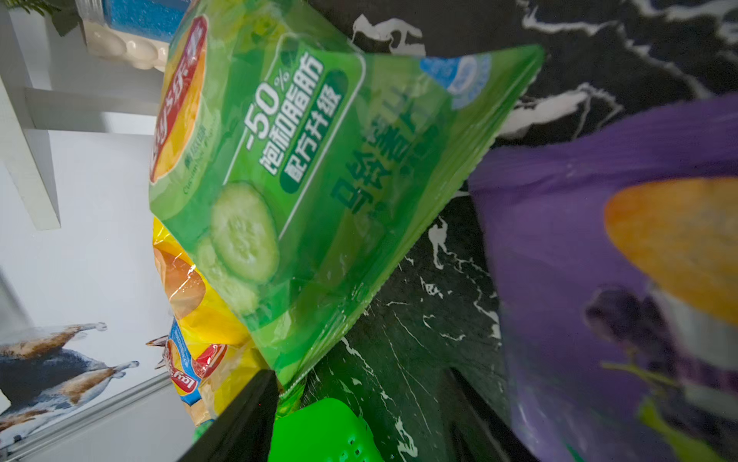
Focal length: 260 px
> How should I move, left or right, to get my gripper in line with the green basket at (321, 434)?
Left, I think.
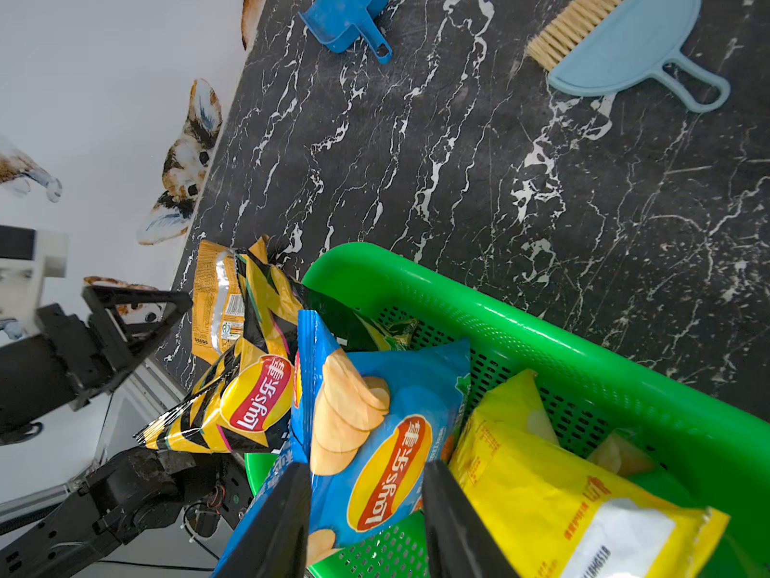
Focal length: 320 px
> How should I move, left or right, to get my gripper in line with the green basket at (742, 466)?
Right, I think.
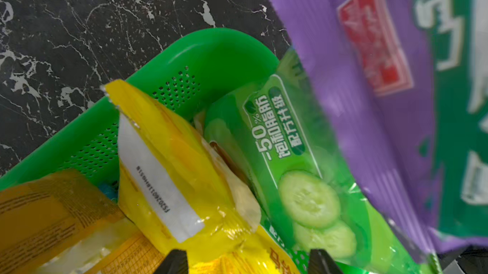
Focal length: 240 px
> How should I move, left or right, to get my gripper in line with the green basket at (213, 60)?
Left, I think.
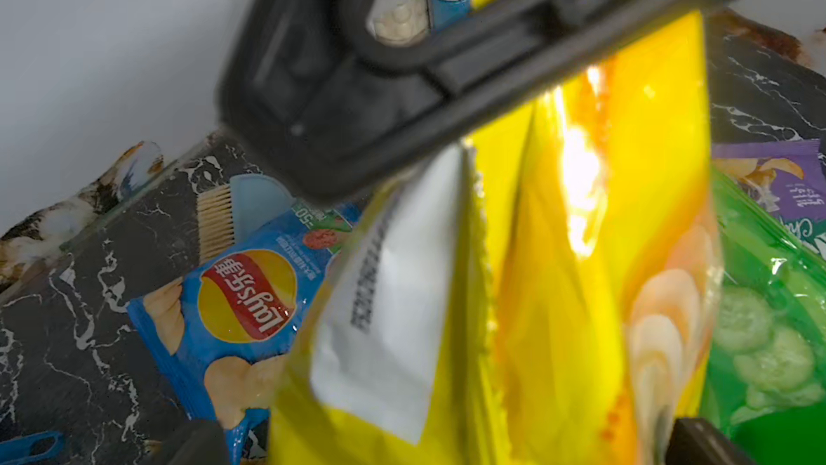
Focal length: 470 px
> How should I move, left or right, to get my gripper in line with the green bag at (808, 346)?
Right, I think.
